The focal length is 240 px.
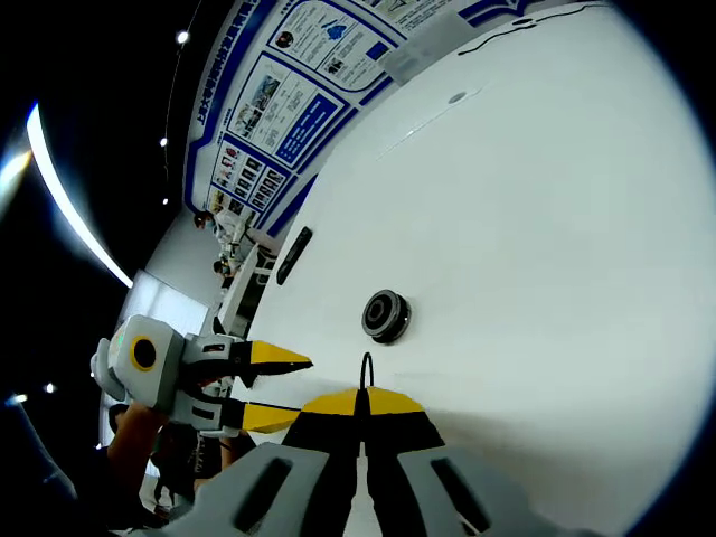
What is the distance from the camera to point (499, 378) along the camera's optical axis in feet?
0.358

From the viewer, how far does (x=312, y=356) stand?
0.931 feet

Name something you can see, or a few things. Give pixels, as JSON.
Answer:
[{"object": "ring", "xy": [366, 375]}]

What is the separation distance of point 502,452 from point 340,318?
0.220 m

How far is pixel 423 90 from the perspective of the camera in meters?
0.488

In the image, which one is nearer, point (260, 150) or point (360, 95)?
point (360, 95)

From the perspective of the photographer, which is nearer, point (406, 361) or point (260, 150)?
point (406, 361)

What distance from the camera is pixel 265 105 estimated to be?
1.759m

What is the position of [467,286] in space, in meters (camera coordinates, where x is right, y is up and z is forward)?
(0.075, -0.007, 0.158)

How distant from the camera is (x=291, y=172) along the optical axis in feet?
8.291

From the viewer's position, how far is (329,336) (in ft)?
0.896

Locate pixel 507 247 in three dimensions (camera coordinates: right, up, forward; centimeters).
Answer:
(10.1, 2.1, 14.3)

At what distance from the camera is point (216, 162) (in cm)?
244.2

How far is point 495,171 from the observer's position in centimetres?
18.0

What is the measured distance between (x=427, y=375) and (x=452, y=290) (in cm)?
6.5

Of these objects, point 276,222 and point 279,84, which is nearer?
point 279,84

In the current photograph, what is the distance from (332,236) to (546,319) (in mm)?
376

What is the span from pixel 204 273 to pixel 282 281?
3872mm
